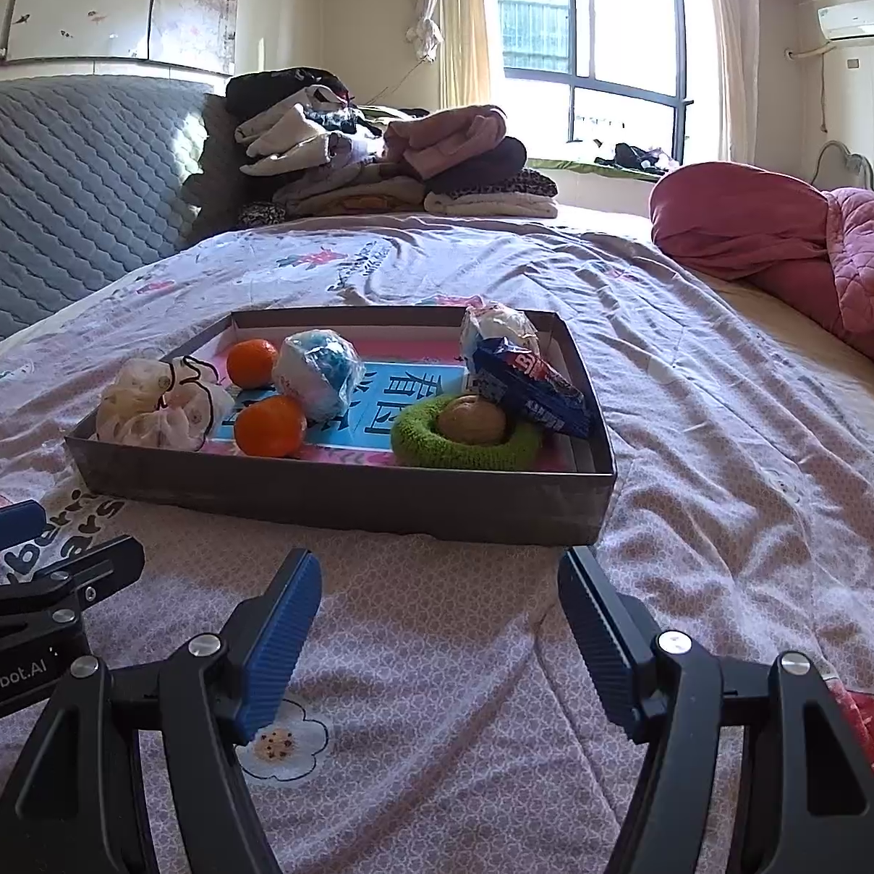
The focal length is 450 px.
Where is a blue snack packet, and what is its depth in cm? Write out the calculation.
Pixel: (513, 375)
Edge pixels: (472, 358), (590, 416)
Size in the image = sqrt((590 - 472)^2 + (416 - 358)^2) = 131 px
Real size: about 6.4 cm
Distance = focal length * real size / size in the image = 450 * 6.4 / 131 = 22.0 cm
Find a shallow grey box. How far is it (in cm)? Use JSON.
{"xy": [445, 503], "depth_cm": 17.8}
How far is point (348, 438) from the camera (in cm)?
24.6
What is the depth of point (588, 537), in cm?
18.2
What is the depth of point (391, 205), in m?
1.178
